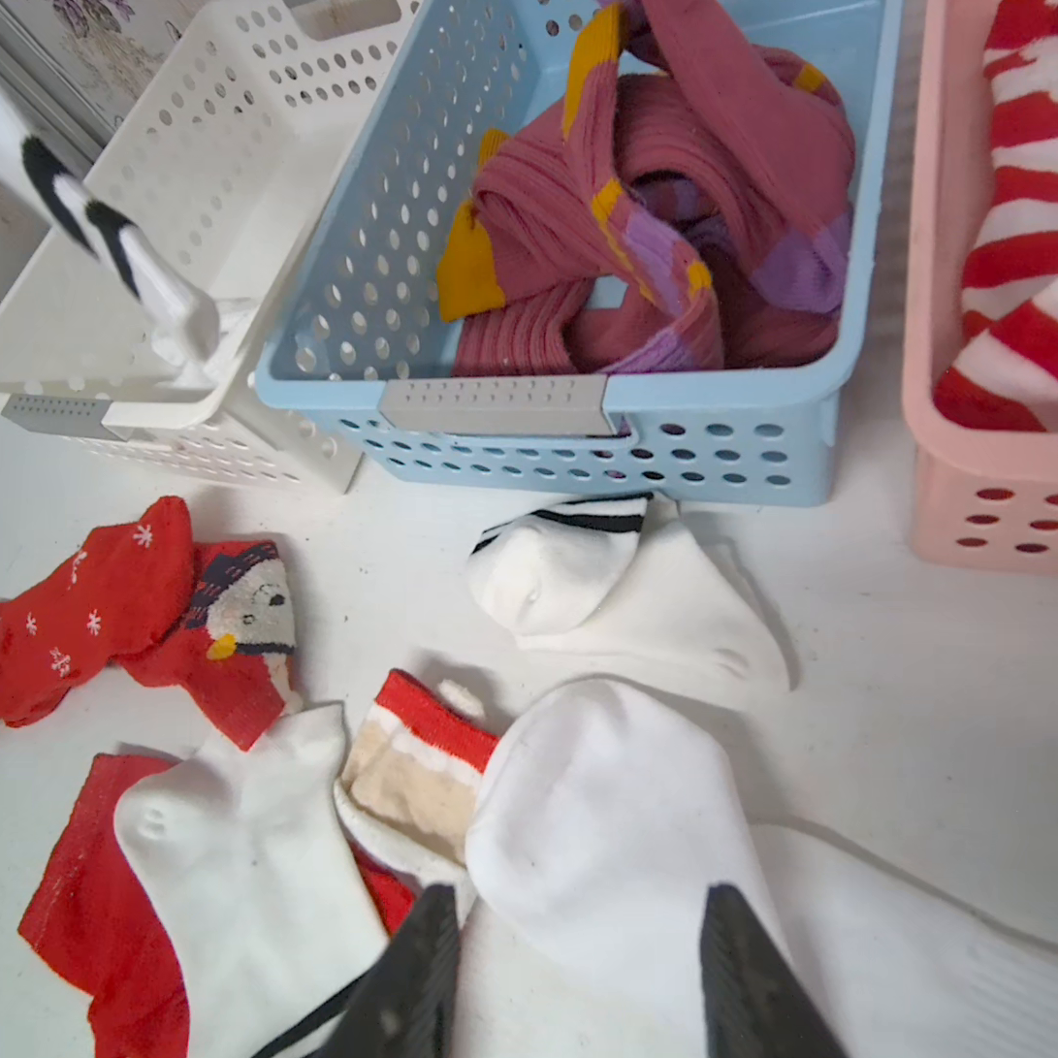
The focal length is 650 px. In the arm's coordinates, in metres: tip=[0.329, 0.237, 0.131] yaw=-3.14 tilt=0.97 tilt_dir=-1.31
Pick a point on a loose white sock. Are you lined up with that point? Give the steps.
Loose white sock: at (598, 767)
Going straight down, the gripper lands at: (712, 911)
Offset right in the picture ≈ -0.033 m
Offset up in the picture ≈ 0.039 m
Picture right, in the arm's axes = (cos(yaw), sin(yaw)) = (cos(-3.14), sin(-3.14)) = (-1.000, -0.002)
Picture up, in the arm's axes = (-sin(yaw), cos(yaw)) = (0.002, -1.000)
Move = offset right × picture right + offset up × picture up = -0.033 × (-1.000, -0.002) + 0.039 × (0.002, -1.000) = (0.033, -0.039) m
Target = tip + move = (0.329, 0.237) + (0.033, -0.039) = (0.362, 0.198) m
Length of the move = √(0.033² + (-0.039)²) = 0.051 m
Lined up (within 0.02 m)? 0.051 ≥ 0.02, so no
